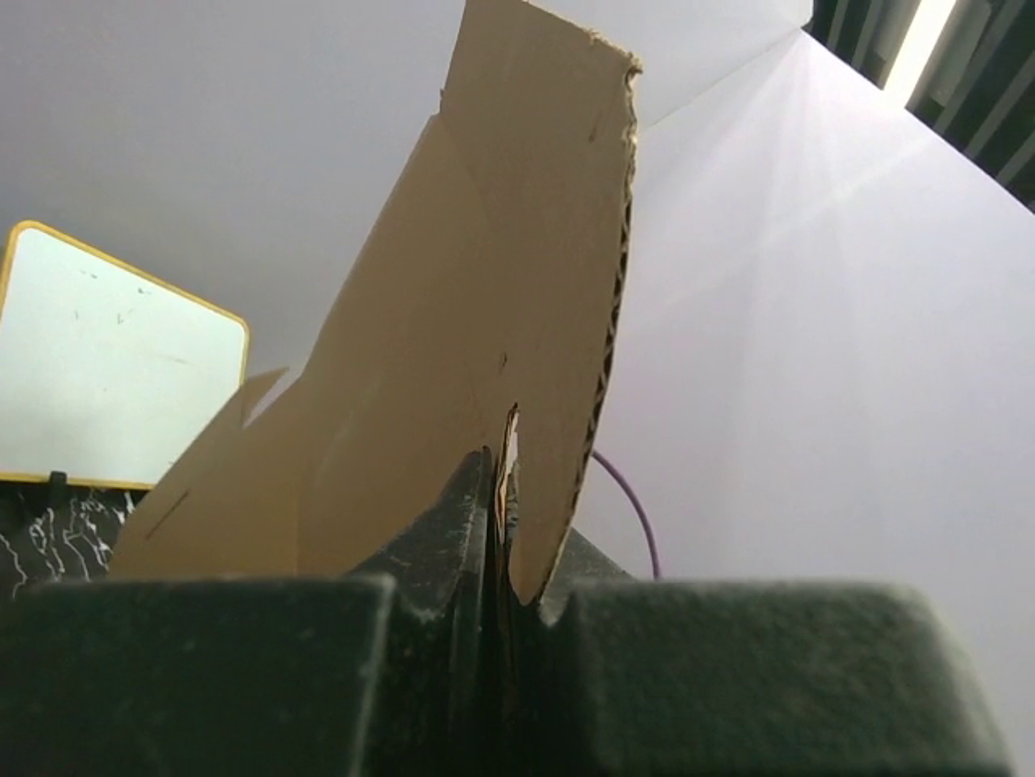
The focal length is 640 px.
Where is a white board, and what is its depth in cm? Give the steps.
Pixel: (120, 365)
Opposite edges: (112, 486), (126, 266)
Span in pixels = √((126 − 112)² + (486 − 266)²) = 220 px
Real span ≈ 20.9 cm
Distance from the camera = focal length × real span / span in pixels = 640 × 20.9 / 220 = 60.8 cm
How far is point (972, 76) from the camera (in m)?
2.32
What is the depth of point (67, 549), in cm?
53.8
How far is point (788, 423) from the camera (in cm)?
70.3
